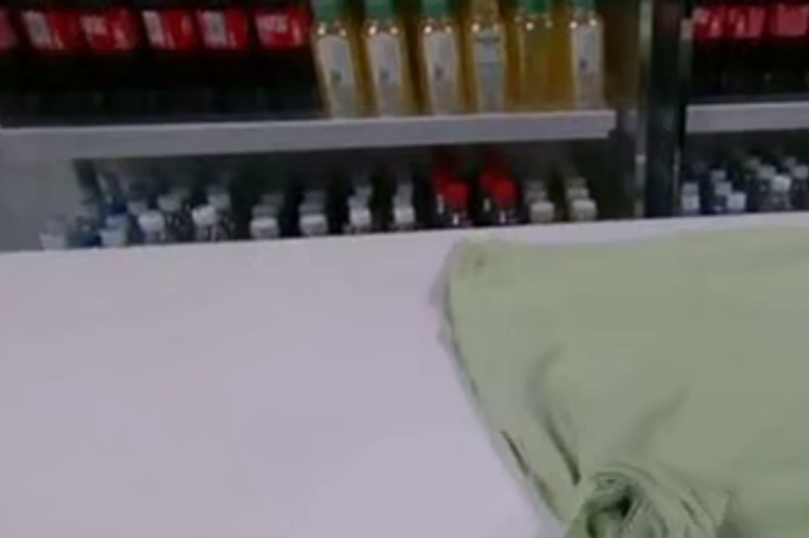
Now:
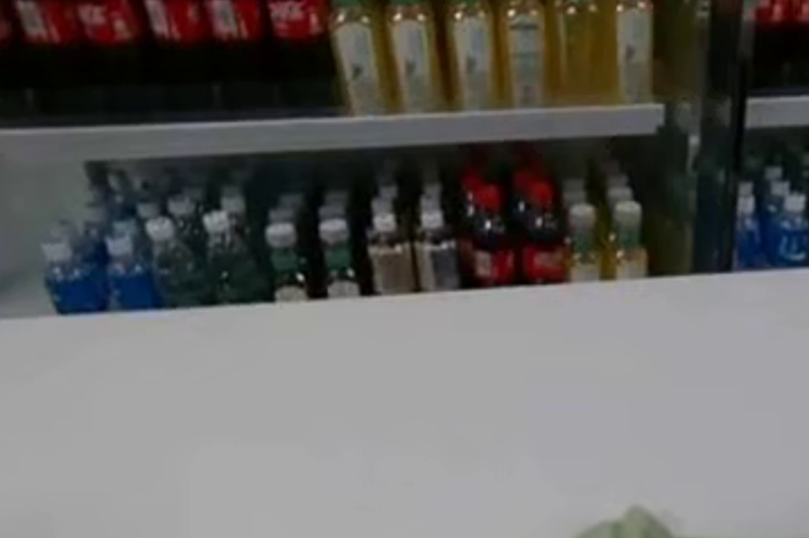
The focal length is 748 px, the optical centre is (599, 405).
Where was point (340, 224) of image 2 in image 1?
[318, 219]
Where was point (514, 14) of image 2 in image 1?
[478, 28]
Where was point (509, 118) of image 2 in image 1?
[475, 122]
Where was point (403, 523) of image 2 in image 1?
[384, 366]
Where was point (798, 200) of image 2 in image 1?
[739, 198]
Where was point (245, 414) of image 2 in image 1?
[261, 307]
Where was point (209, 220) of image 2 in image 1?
[196, 214]
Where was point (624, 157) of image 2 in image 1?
[583, 163]
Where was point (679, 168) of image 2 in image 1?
[630, 169]
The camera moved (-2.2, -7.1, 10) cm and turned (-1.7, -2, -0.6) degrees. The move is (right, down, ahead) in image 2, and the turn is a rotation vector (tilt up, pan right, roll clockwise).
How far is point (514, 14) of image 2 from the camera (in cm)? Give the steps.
Same point in image 1: (478, 28)
Lens distortion: small
With the camera's turn undone = (478, 28) rotated by (1.7, 2, 0.6) degrees = (507, 1)
Parallax in y = 1 - 14 = -13 px
Pixels from centre = 1 - 405 = -404 px
Depth = (focal length · move down - pixels from centre · move ahead) / parallax = (748 · (-7.1) - (-404) · 10) / (-13) = (-5310.8 - (-4040)) / (-13) = -1270.8 / (-13) = 97.8 cm
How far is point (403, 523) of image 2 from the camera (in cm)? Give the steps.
Same point in image 1: (384, 366)
Lens distortion: small
With the camera's turn undone = (384, 366) rotated by (1.7, 2, 0.6) degrees = (412, 342)
Parallax in y = 342 - 523 = -181 px
Pixels from centre = 342 - 405 = -63 px
Depth = (focal length · move down - pixels from centre · move ahead) / parallax = (748 · (-7.1) - (-63) · 10) / (-181) = (-5310.8 - (-630)) / (-181) = -4680.8 / (-181) = 25.9 cm
